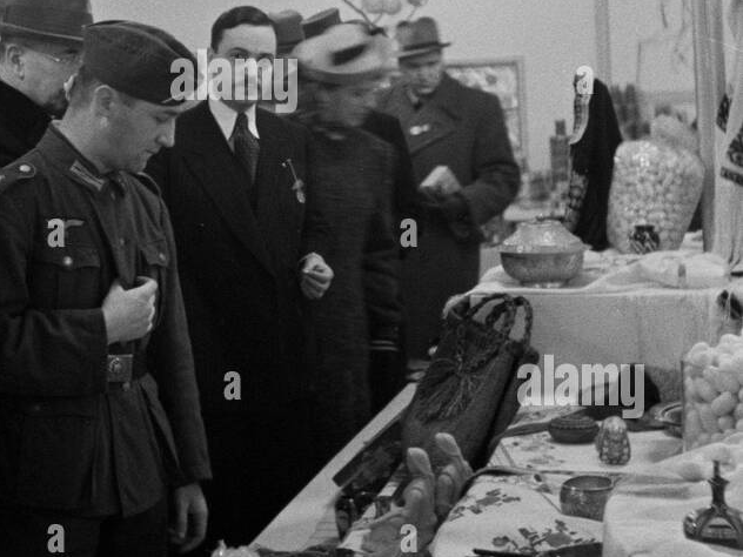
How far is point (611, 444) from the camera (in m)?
1.53
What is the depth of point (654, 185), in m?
2.10
